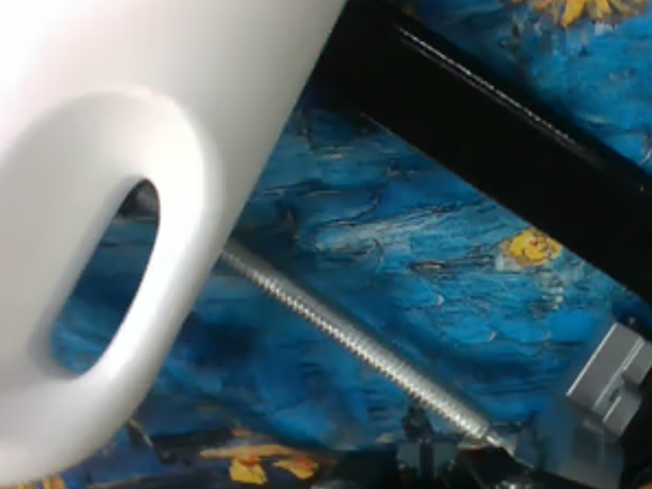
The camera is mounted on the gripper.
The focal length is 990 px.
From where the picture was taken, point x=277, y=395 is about 442 mm away.
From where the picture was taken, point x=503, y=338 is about 424 mm away.
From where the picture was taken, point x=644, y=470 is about 412 mm away.
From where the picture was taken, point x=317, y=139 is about 421 mm away.
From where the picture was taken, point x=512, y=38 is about 404 mm away.
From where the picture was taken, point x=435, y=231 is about 421 mm away.
